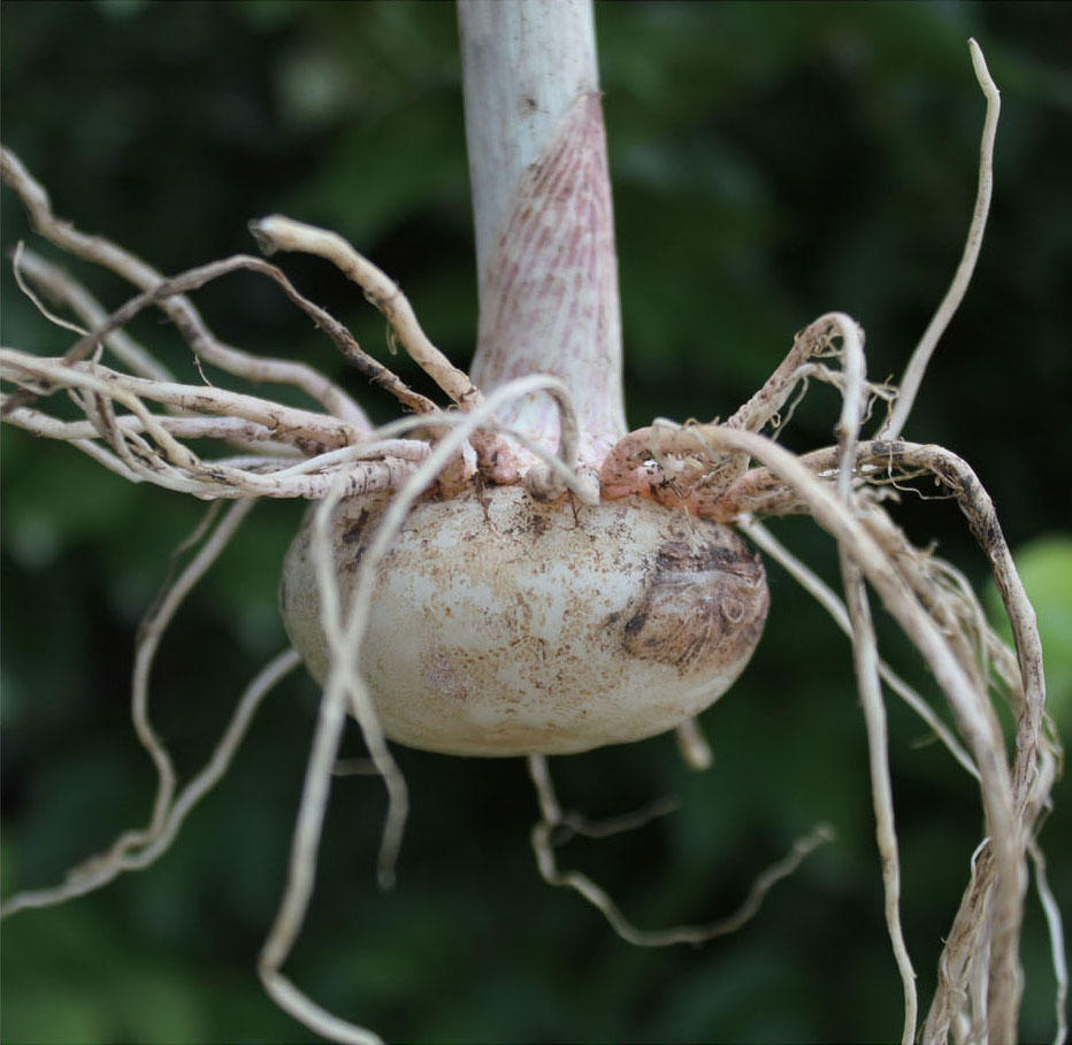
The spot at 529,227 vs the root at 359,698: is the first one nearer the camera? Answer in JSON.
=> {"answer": false}
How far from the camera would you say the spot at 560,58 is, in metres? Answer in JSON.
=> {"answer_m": 0.217}
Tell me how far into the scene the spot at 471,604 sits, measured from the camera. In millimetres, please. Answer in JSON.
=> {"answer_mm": 206}
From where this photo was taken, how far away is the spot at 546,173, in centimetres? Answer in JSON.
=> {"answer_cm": 21.9}
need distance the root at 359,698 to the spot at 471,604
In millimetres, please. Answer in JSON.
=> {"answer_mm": 36}
